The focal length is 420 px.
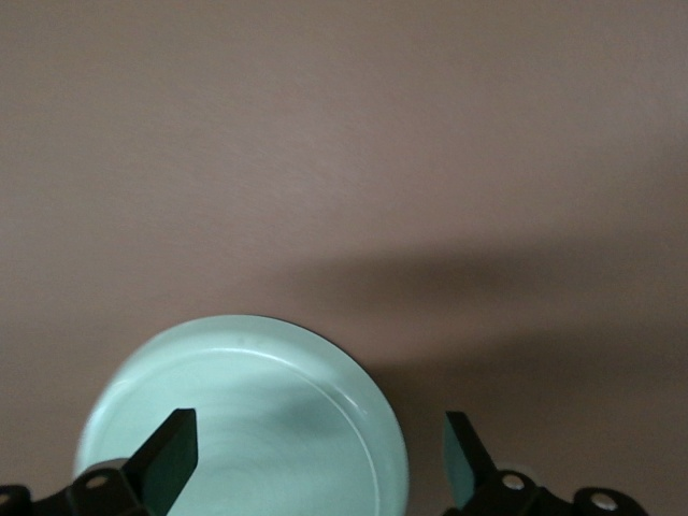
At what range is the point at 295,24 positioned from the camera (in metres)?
0.196

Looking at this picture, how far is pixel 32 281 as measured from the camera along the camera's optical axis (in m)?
0.221

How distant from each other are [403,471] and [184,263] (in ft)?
0.512

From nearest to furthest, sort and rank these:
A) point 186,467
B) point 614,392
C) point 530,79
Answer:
1. point 186,467
2. point 530,79
3. point 614,392

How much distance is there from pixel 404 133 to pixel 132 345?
18.0 cm

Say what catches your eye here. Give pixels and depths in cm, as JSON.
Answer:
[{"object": "green plate", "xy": [242, 419], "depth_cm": 20.8}]

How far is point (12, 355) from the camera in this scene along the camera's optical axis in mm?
226

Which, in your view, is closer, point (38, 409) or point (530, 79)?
point (530, 79)

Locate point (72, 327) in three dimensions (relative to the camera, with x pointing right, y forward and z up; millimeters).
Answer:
(-148, 222, -35)

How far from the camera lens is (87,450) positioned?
0.221 metres

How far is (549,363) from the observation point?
21.4cm

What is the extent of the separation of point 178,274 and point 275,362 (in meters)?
0.068

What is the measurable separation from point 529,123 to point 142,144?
0.189 meters

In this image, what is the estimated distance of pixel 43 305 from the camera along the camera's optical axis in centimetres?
22.2

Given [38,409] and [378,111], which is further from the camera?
[38,409]

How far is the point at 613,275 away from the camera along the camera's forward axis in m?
0.206

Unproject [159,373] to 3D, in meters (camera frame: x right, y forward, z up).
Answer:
(-0.095, 0.209, -0.056)

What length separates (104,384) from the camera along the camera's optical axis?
8.96 inches
